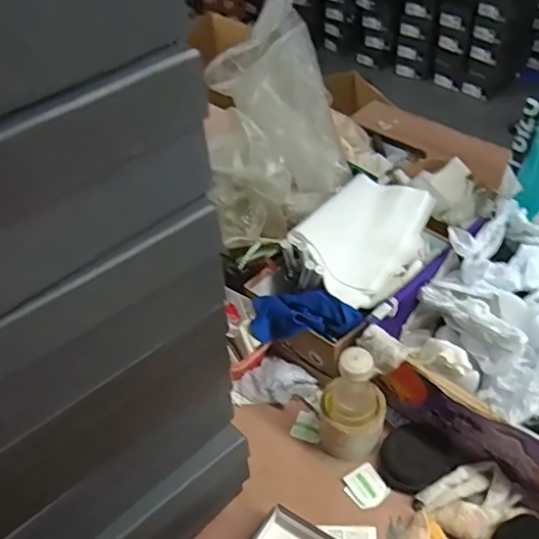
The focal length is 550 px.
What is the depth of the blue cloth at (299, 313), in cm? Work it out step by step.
Endpoints: (250, 322), (363, 316)
True size ≈ 16.6 cm
Apparent size = √((363 - 250)² + (322 - 316)²) = 113 px
Depth = focal length · true size / apparent size = 550 · 16.6 / 113 = 80.8 cm
